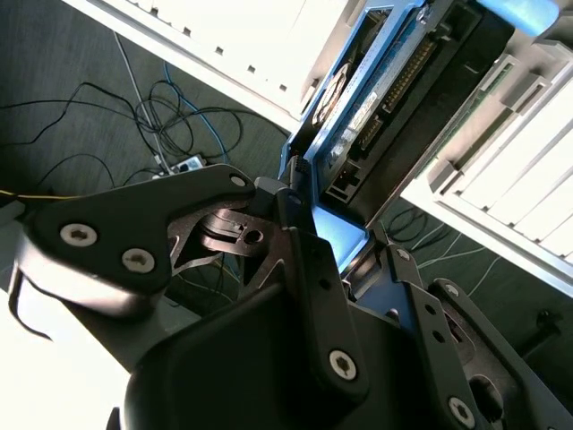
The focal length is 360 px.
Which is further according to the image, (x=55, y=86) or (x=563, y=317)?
(x=563, y=317)

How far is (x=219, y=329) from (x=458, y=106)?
0.347ft

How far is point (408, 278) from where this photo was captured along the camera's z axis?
0.383ft

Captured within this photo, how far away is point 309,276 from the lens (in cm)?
8.4

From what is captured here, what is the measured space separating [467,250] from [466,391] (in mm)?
1473

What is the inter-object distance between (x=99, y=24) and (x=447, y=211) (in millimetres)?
1287

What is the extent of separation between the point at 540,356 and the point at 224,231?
6.368 feet

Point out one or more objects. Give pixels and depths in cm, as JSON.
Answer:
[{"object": "disk", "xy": [394, 98], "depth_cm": 12.3}]

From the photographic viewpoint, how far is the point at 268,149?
1.315 m

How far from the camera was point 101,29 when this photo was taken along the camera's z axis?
3.906 feet

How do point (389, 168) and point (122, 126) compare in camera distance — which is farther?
point (122, 126)

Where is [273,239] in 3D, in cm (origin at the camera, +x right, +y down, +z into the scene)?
(-0.3, 0.8, 10.7)

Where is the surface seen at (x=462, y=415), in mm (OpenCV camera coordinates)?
(35, 40, 70)

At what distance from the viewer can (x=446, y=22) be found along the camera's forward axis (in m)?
0.111

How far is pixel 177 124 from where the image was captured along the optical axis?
1319mm

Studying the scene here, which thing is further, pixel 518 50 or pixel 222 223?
pixel 518 50

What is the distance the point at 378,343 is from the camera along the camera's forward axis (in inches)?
3.35

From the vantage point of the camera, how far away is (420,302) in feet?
0.323
